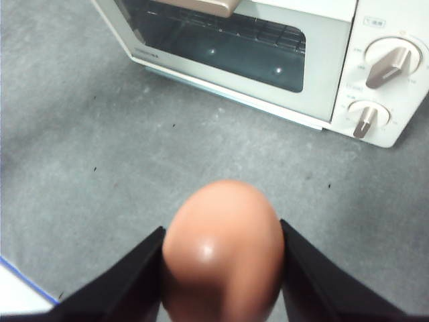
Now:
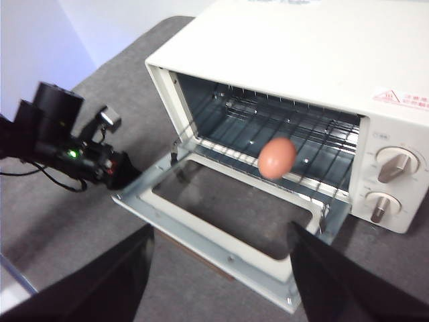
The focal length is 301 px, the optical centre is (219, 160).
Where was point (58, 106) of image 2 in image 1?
out of view
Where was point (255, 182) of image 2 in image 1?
[219, 102]
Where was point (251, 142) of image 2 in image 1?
[213, 51]
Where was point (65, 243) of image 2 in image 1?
[9, 191]
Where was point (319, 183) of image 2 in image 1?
[293, 97]
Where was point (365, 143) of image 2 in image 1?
[352, 36]
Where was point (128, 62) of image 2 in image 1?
out of view
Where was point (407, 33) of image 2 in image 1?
out of view
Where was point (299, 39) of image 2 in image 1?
out of view
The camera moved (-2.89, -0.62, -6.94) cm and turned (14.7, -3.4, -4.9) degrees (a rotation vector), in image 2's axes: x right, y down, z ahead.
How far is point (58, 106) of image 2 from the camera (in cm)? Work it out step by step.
Same point in image 1: out of view, so can't triangulate
Estimated depth ≈ 41.8 cm
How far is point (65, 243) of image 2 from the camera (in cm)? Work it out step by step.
Same point in image 1: (9, 191)
Lens distortion: small
Corrected for the turn = (9, 191) rotated by (-14.7, 3.4, 4.9) degrees = (19, 252)
Shift in x = 19 - 65 = -46 px
Pixels from centre = 19 - 219 = -200 px
Depth = (focal length × move right - pixels from centre × move ahead) / shift = (301 × (-2.89) - (-200) × (-6.94)) / (-46) = (-869.89 - 1388) / (-46) = -2257.89 / (-46) = 49.1 cm
